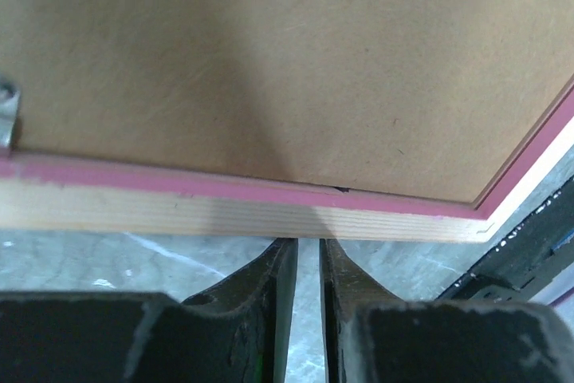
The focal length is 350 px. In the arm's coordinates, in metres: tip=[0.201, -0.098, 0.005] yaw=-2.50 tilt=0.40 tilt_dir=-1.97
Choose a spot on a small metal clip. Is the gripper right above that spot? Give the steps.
Small metal clip: at (1, 91)
Where the gripper would land: (306, 234)
Error right in the picture ~ -0.074 m
Error up in the picture ~ 0.076 m
Picture right, in the arm's axes = (cos(yaw), sin(yaw)) = (cos(-2.50), sin(-2.50)) = (-0.801, -0.598)
Picture up, in the arm's axes = (-sin(yaw), cos(yaw)) = (0.598, -0.801)
Move = error right * picture right + error up * picture up = -0.074 * (-0.801, -0.598) + 0.076 * (0.598, -0.801) = (0.105, -0.017) m
Goal = tip + move = (0.201, -0.098) + (0.105, -0.017) = (0.306, -0.115) m
Length of the move = sqrt(0.105**2 + (-0.017)**2) = 0.106 m
Lined up (within 0.02 m)? 0.106 >= 0.02, so no
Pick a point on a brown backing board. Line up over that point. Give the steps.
Brown backing board: at (385, 96)
Where the gripper would land: (306, 234)
Error right in the picture ~ 0.027 m
Error up in the picture ~ 0.061 m
Picture right, in the arm's axes = (cos(yaw), sin(yaw)) = (cos(-2.50), sin(-2.50)) = (-0.801, -0.598)
Picture up, in the arm's axes = (-sin(yaw), cos(yaw)) = (0.598, -0.801)
Move = error right * picture right + error up * picture up = 0.027 * (-0.801, -0.598) + 0.061 * (0.598, -0.801) = (0.015, -0.065) m
Goal = tip + move = (0.201, -0.098) + (0.015, -0.065) = (0.216, -0.163) m
Length of the move = sqrt(0.015**2 + (-0.065)**2) = 0.067 m
Lined up before moving (within 0.02 m)? 0.067 >= 0.02, so no
